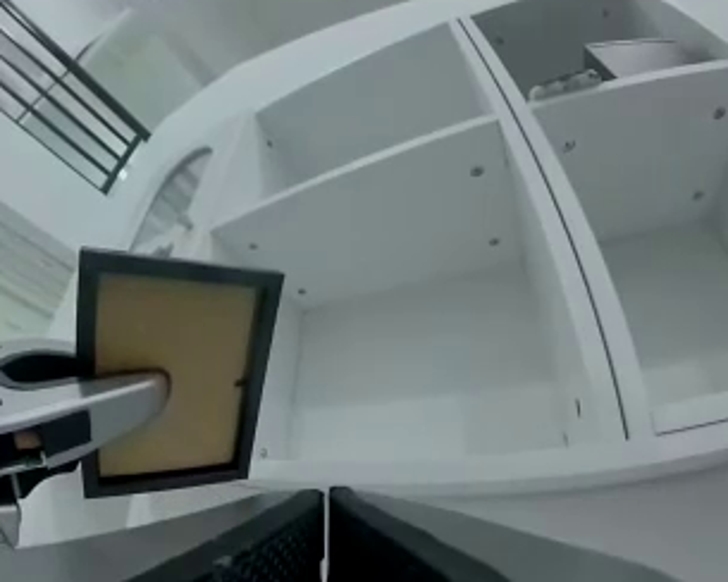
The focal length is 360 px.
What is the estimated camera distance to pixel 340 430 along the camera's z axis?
0.51m

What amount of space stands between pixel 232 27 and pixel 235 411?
165.75 inches

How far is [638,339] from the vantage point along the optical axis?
40.6cm

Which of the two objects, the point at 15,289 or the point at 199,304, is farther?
the point at 15,289

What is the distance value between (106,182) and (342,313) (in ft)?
8.45

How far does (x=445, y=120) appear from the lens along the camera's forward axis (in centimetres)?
67.6

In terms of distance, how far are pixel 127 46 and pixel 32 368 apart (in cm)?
436.5

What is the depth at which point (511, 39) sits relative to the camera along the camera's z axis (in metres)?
0.53

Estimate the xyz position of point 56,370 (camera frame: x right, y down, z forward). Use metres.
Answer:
(-0.175, 0.045, 0.161)

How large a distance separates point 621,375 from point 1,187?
247.1 centimetres

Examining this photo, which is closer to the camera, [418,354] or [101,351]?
[101,351]

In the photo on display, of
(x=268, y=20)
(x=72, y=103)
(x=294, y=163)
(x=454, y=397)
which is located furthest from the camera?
(x=268, y=20)

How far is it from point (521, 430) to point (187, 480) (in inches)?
14.56

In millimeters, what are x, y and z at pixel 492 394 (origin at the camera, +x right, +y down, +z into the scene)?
(167, 131, 446)

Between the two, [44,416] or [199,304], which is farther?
[199,304]

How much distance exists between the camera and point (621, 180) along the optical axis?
39.5cm

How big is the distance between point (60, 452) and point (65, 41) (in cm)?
380.6

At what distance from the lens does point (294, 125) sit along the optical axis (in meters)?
0.69

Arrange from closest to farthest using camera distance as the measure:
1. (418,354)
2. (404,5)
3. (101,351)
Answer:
(101,351)
(418,354)
(404,5)

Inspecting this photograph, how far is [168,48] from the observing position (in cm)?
320.7

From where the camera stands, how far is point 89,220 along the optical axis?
6.037 feet

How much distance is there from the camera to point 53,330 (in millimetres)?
1427

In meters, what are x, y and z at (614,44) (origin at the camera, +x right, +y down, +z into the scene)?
(0.307, -0.296, 0.350)
